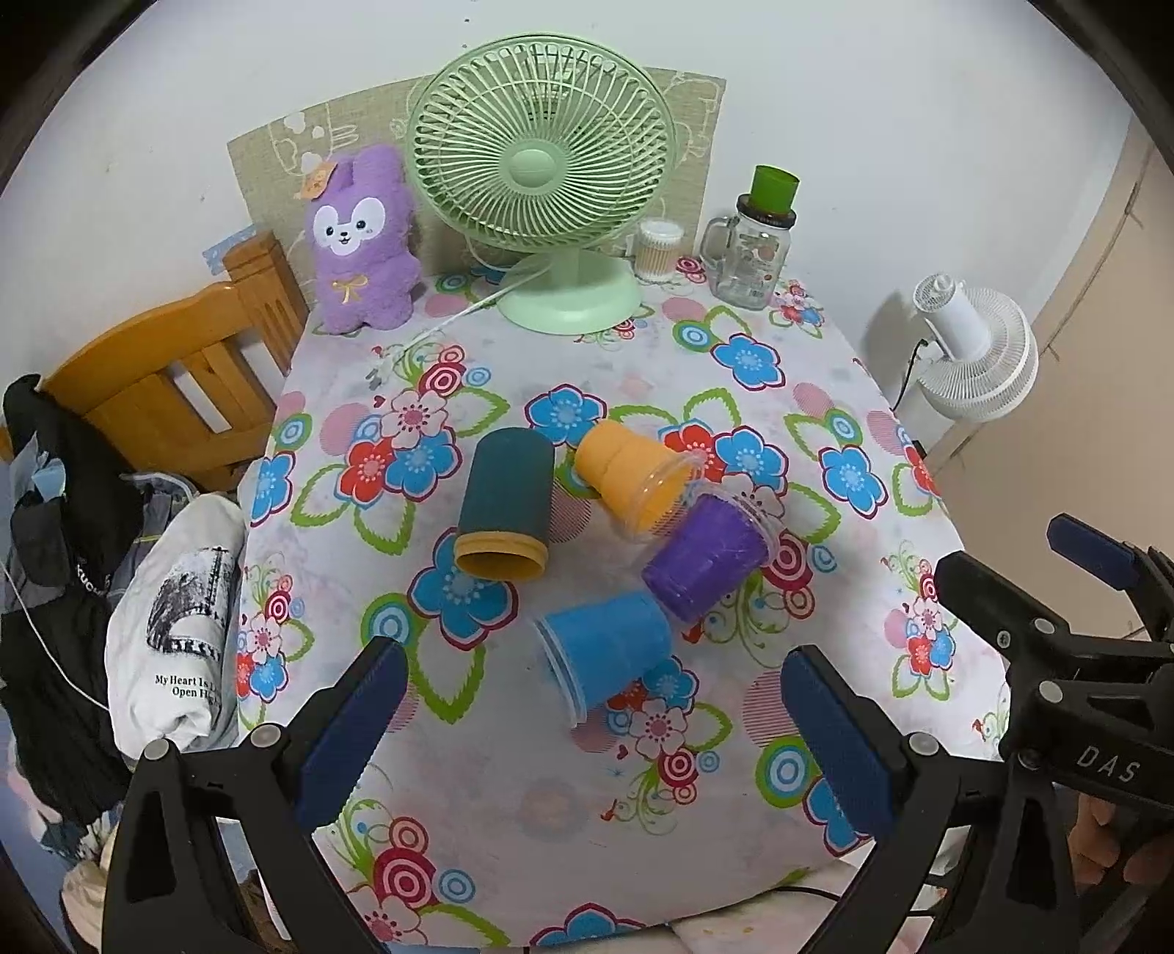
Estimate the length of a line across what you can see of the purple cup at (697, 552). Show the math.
Actual span: about 6.0 cm
Edge pixels: (675, 528), (733, 591)
Span in the image = sqrt((733 - 675)^2 + (591 - 528)^2) = 86 px
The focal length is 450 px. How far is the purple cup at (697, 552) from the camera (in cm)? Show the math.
Distance = focal length * actual span / span in the image = 450 * 6.0 / 86 = 31.4 cm
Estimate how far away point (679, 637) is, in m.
0.318
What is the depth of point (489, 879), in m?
0.226
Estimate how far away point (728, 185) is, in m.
0.477
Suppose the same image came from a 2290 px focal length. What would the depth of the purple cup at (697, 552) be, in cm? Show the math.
Distance = focal length * actual span / span in the image = 2290 * 6.0 / 86 = 159.8 cm
